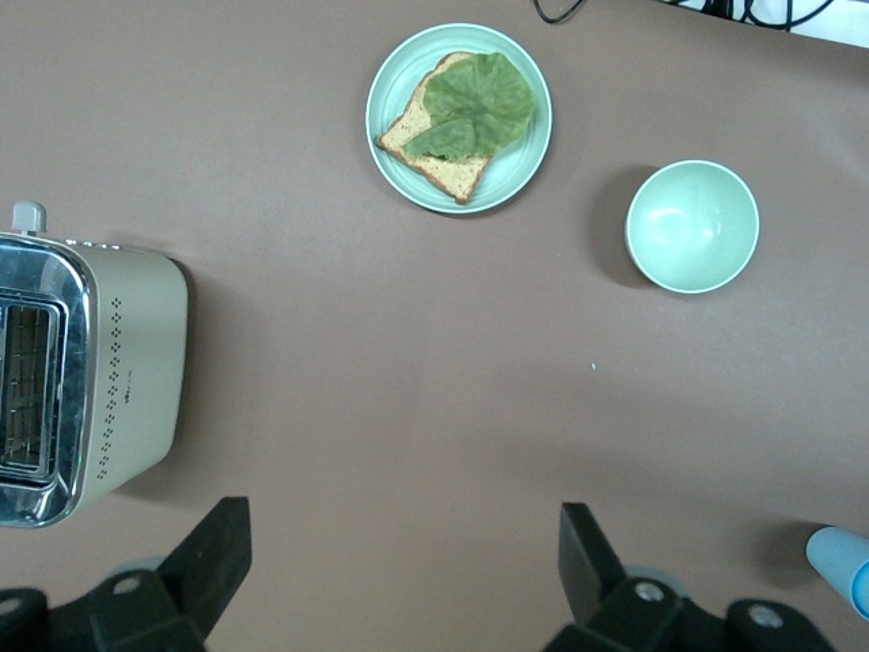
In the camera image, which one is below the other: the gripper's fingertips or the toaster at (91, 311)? In the camera image, the gripper's fingertips are below the toaster at (91, 311).
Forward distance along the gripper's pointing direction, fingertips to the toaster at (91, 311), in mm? 281 mm forward.
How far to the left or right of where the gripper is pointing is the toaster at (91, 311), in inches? Around 11.1 in left.
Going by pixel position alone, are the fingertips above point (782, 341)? No.
